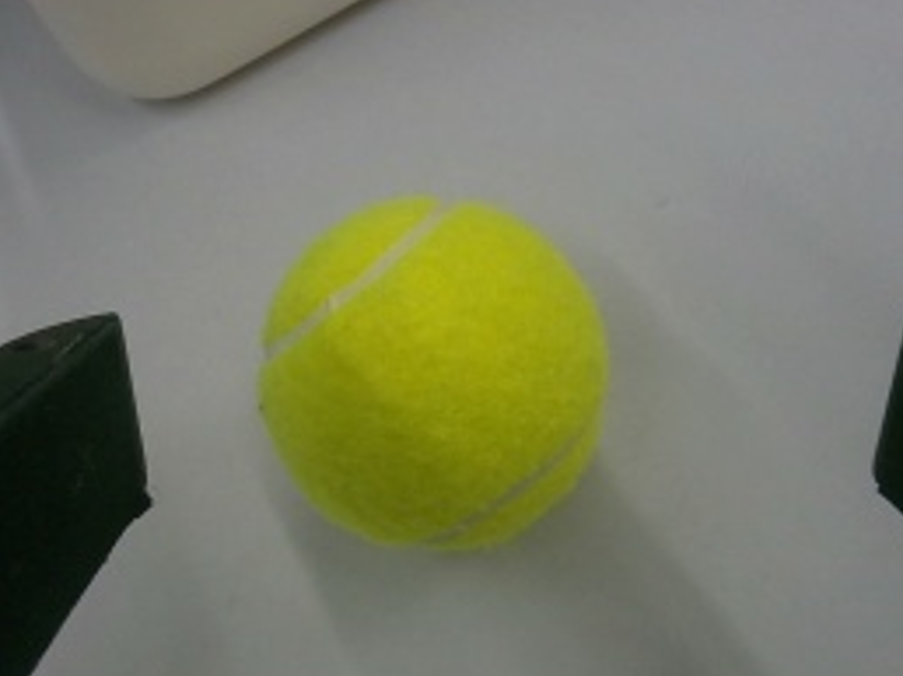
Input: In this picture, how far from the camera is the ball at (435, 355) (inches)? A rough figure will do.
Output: About 5 inches.
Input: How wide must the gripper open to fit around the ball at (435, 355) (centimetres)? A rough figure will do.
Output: 6 centimetres wide.
